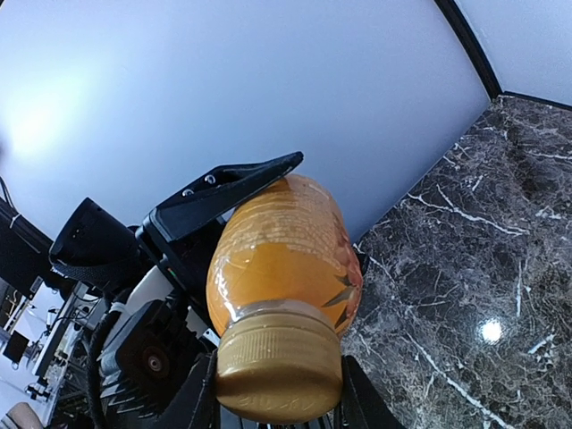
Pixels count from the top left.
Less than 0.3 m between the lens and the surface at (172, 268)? Yes
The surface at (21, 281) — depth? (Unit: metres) The depth is 0.618 m.
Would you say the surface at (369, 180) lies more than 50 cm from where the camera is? Yes
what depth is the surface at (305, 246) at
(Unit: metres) That's 0.109 m.
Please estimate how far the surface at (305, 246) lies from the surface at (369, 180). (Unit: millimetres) roughly 576 mm
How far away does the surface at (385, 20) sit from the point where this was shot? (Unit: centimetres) I'd say 50.7 cm.
